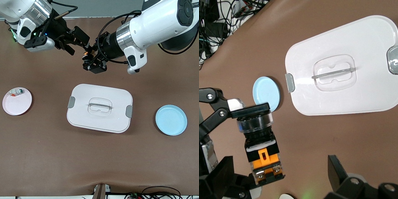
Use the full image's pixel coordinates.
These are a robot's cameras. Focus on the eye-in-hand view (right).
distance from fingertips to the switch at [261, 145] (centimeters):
2.5
